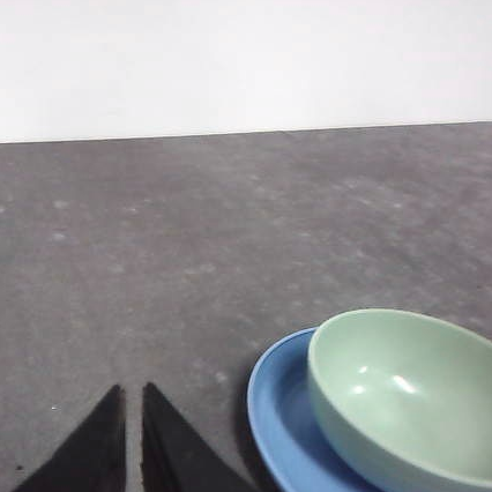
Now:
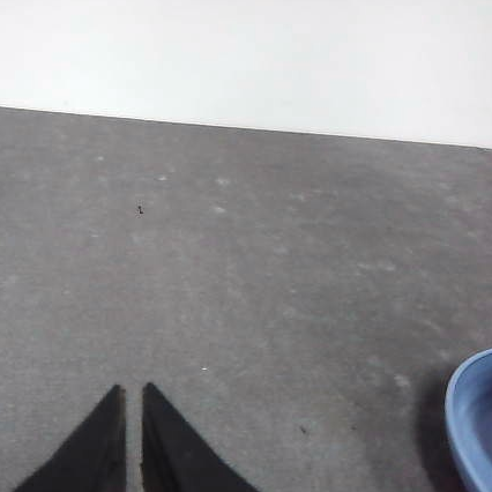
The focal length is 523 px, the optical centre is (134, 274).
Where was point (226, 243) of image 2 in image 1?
[67, 271]
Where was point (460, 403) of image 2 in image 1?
[262, 391]
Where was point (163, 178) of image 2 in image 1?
[1, 209]
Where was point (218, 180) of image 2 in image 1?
[56, 203]
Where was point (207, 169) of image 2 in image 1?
[44, 192]
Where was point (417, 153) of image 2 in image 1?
[232, 145]
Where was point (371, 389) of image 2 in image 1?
[196, 392]
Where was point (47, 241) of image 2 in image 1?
out of view
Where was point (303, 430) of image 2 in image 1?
hidden
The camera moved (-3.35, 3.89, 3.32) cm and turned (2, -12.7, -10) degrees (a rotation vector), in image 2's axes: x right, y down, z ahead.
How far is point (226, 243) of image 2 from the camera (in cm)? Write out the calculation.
Match in image 1: (67, 271)
Lens distortion: small
Without the rotation = (67, 271) rotated by (-2, 12.7, 10) degrees = (183, 288)
Disparity in y = 288 − 243 = 45 px
Pixels from centre = 288 − 274 = 14 px
Depth = (focal length × move down − pixels from centre × move ahead) / disparity = (523 × 3.89 − 14 × 3.32) / 45 = (2034.47 − 46.48) / 45 = 1987.99 / 45 = 44.2 cm
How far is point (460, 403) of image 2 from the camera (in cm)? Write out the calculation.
Match in image 1: (262, 391)
Lens distortion: small
Without the rotation = (262, 391) rotated by (-2, 12.7, 10) degrees = (369, 454)
Disparity in x = 369 − 460 = -91 px
Pixels from centre = 369 − 134 = 235 px
Depth = (focal length × move right − pixels from centre × move ahead) / disparity = (523 × (-3.35) − 235 × 3.32) / (-91) = (-1752.05 − 780.2) / (-91) = -2532.25 / (-91) = 27.8 cm
